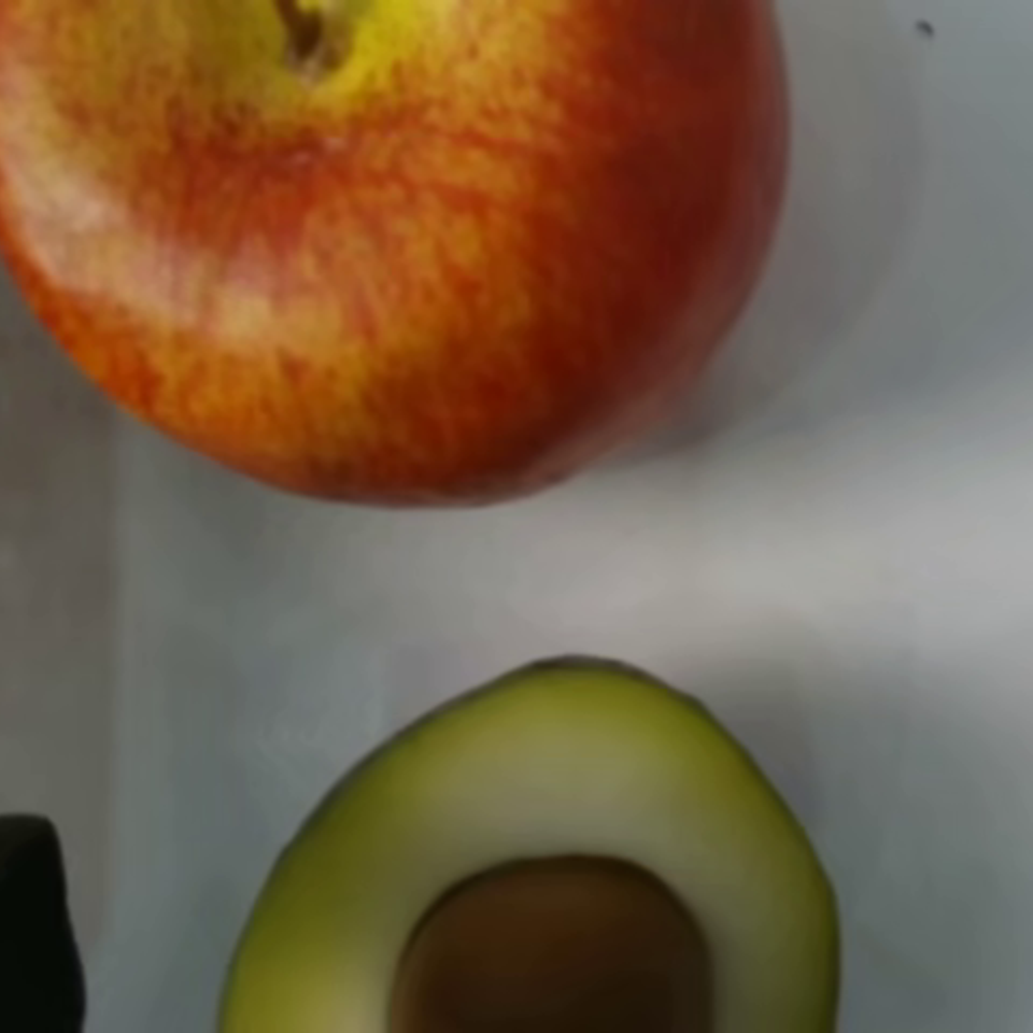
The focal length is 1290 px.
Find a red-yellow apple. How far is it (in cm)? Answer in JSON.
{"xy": [369, 239], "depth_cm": 10.3}
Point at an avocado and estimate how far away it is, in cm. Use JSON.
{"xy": [541, 864], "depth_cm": 12.9}
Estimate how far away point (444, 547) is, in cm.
17.2
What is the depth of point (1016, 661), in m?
0.163
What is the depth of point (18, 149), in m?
0.112
